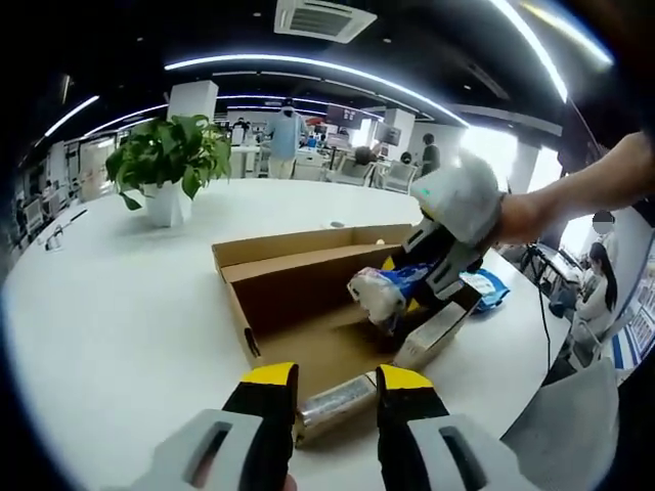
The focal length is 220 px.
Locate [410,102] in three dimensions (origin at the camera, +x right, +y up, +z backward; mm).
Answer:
(1674, 3705, -3657)

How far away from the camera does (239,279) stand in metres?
0.201

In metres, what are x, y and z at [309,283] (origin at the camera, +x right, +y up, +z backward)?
(-0.034, -0.022, -0.262)

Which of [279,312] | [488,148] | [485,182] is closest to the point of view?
[485,182]

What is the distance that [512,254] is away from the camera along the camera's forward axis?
1.717 m

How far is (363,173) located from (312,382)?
100.61 inches

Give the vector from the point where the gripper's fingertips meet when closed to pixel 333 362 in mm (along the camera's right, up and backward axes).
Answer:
(-2, -64, -113)

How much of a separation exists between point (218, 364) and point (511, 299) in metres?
0.653

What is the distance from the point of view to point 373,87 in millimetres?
3375

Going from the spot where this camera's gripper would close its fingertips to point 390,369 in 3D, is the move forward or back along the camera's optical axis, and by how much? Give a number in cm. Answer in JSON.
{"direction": "back", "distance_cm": 2.9}

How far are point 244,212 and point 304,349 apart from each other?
1.557 ft

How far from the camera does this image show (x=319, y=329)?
0.906 feet

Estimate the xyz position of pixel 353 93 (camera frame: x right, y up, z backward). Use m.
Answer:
(0.400, 4.221, -4.036)

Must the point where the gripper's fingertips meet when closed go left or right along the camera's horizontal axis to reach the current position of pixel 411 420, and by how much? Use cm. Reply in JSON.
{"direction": "right", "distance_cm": 2.8}

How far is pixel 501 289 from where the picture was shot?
1.279 ft

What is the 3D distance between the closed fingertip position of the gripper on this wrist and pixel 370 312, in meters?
0.127

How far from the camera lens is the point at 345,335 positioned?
276 millimetres

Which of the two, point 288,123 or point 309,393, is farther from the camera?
point 288,123

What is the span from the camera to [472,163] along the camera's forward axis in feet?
0.496

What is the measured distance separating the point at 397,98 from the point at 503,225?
5260mm

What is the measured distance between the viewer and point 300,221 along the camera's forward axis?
1.890 feet

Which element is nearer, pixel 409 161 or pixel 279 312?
pixel 279 312

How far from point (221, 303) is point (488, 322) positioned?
0.484m

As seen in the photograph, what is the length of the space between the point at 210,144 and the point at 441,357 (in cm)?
68.0

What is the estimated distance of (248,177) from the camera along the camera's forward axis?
9.544ft

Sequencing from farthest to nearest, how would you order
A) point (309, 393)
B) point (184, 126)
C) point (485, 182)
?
point (184, 126), point (309, 393), point (485, 182)

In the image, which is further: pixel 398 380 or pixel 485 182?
pixel 485 182
